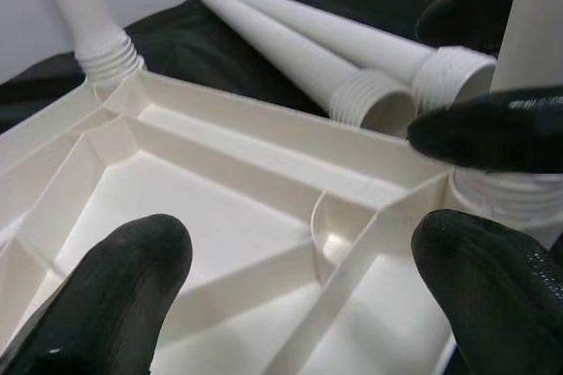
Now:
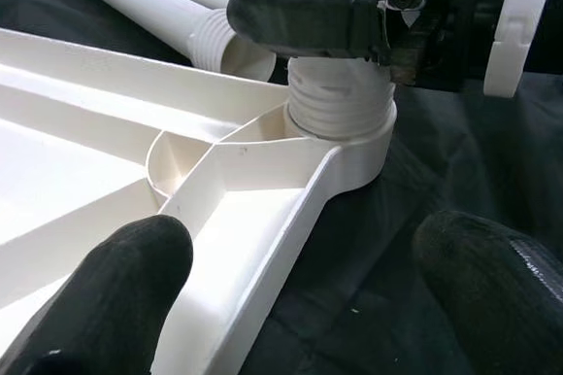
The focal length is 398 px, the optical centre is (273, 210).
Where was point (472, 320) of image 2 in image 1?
on the gripper
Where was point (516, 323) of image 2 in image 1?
on the gripper
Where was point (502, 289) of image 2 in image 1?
on the gripper
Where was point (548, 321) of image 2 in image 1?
on the gripper
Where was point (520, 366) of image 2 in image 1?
on the gripper
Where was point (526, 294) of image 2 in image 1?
on the gripper
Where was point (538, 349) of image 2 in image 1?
on the gripper
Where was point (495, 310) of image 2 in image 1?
on the gripper
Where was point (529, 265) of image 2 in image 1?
on the gripper
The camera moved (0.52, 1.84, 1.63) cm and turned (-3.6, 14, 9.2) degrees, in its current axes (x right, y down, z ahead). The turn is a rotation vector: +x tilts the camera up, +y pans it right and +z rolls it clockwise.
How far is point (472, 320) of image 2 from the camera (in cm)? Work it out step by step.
In image 1: it moves with the camera, so can't triangulate
Depth ≈ 7.6 cm
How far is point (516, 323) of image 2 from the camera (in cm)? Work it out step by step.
In image 1: it moves with the camera, so can't triangulate
Depth ≈ 6.5 cm
